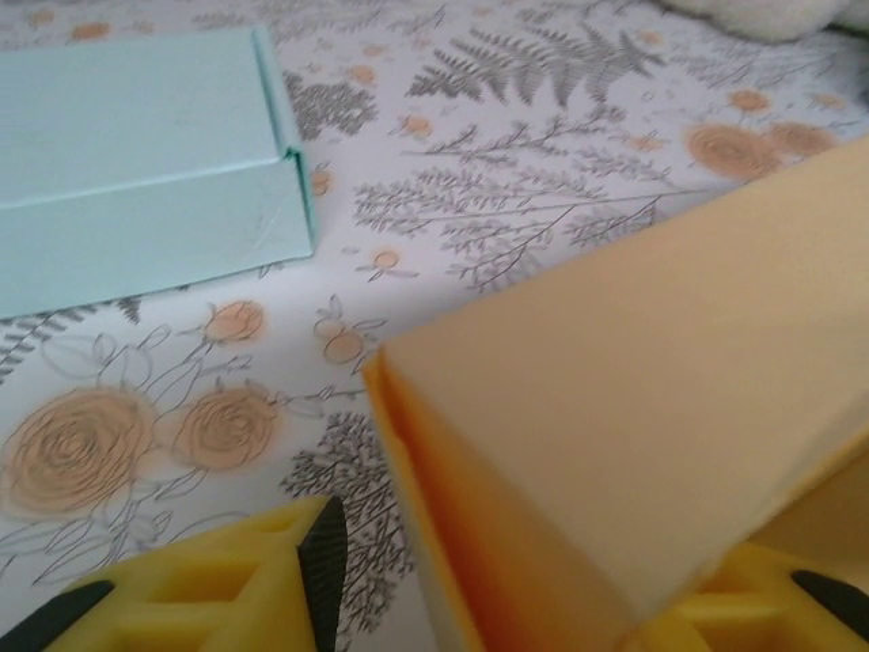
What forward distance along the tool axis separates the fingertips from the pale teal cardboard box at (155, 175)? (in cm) Something like 9 cm.
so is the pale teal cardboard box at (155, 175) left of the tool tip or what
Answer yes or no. yes
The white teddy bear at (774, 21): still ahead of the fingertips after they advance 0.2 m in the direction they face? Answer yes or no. yes
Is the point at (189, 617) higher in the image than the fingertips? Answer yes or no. No.
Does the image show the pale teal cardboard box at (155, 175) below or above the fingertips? In the image, the pale teal cardboard box at (155, 175) is above the fingertips.
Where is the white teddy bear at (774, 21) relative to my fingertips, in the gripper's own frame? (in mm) The gripper should go 199 mm right, 100 mm up and 295 mm forward.
